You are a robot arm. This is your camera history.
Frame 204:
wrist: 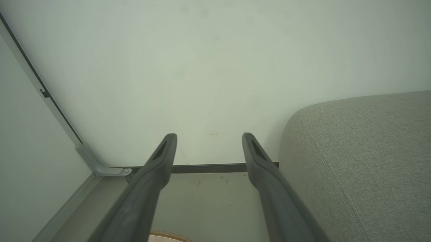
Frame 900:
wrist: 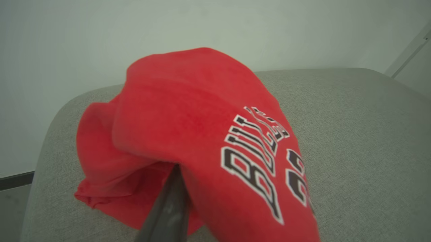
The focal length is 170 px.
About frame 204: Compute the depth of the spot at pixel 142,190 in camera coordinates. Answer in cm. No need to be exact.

7

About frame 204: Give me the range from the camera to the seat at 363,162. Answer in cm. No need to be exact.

26

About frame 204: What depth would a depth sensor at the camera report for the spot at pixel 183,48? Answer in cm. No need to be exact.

50

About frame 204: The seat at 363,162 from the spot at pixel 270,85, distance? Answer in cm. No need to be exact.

34

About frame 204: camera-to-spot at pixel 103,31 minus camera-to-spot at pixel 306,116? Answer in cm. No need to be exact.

8

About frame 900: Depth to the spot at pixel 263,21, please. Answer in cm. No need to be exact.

36

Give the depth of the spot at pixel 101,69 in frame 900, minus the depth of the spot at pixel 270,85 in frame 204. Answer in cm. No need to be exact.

-19

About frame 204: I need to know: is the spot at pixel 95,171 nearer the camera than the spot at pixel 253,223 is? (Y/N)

N

